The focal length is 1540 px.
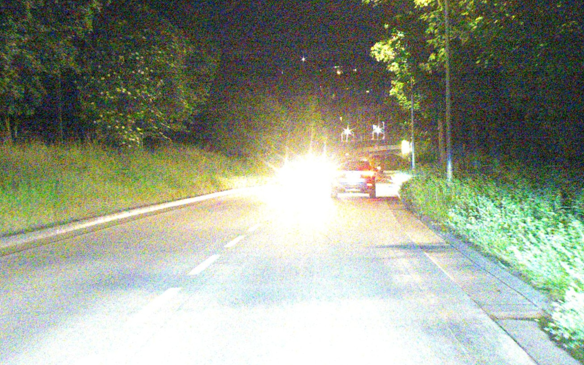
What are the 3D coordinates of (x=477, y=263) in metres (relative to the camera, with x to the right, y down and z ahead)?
(2.62, 1.13, 21.64)

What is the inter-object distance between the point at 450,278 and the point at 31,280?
17.1 ft

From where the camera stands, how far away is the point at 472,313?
1482cm

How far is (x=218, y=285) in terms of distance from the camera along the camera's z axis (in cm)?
1839

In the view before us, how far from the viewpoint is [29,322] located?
46.9ft

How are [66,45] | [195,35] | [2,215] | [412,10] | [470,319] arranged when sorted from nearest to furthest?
[470,319]
[2,215]
[66,45]
[412,10]
[195,35]

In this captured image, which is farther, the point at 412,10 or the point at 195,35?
the point at 195,35

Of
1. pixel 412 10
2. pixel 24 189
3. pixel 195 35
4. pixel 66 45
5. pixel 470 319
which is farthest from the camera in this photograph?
pixel 195 35

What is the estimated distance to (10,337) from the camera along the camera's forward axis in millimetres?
13054

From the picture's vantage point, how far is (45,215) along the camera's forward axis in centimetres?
2949

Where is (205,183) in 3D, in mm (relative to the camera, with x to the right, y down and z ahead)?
(-3258, 53, 58370)

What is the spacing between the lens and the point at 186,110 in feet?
191

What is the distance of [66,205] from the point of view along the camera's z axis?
1238 inches

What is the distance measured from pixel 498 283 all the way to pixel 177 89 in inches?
1595

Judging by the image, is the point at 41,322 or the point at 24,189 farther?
the point at 24,189

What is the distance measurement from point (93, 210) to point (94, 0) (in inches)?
193

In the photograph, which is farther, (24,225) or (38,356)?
(24,225)

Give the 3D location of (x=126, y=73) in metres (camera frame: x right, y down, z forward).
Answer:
(-5.83, -3.82, 54.54)

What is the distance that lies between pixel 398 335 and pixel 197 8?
48377 millimetres

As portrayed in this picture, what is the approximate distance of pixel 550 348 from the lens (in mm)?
12204

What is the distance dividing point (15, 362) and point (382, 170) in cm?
4876

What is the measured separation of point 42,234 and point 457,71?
18247 millimetres

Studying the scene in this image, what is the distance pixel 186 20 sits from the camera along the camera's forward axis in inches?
2537
